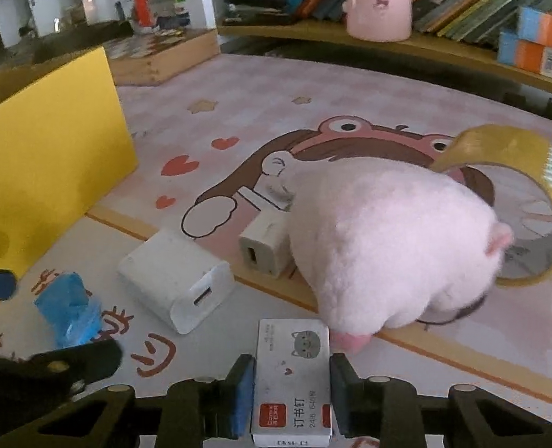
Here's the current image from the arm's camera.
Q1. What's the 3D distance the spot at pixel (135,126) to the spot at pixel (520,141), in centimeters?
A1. 37.7

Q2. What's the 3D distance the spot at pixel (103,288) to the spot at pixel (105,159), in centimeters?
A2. 12.2

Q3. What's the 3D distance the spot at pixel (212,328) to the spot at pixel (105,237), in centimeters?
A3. 12.3

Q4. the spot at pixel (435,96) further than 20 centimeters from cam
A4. yes

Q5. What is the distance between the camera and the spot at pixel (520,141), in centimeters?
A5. 17.0

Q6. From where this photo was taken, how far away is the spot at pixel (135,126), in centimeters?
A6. 41.2

